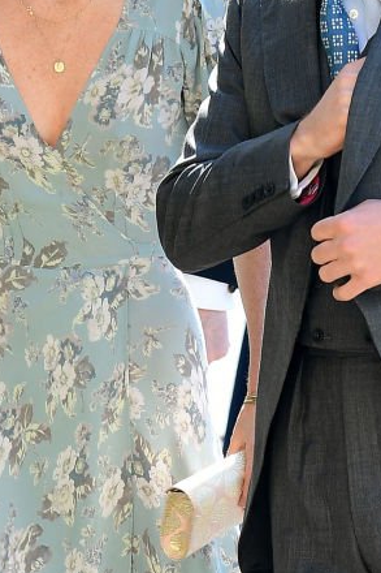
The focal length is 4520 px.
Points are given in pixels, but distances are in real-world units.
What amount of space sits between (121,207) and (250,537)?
3.15 feet

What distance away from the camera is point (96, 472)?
761cm

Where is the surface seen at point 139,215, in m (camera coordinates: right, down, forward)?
(-0.09, -0.12, 7.63)

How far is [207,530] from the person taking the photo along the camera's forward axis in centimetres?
681

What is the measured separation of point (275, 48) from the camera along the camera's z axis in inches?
259

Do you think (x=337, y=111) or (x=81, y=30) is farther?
(x=81, y=30)

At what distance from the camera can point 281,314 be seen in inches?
258

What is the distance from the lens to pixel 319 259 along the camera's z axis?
5934mm

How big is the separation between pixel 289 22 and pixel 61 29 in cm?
118

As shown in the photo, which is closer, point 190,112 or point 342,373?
point 342,373

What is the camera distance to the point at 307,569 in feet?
21.6

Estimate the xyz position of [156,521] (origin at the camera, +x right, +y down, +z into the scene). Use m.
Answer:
(-0.06, 0.40, 7.67)

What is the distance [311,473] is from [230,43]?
0.68 metres

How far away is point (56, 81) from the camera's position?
25.1 ft

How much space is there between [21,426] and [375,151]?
1.59 metres

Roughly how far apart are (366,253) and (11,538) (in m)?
1.78

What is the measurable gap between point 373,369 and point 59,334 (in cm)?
127

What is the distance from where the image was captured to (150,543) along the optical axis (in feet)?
25.2

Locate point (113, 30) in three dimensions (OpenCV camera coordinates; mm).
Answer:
(-130, -431, 7626)

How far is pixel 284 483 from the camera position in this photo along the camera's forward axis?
6.66 metres
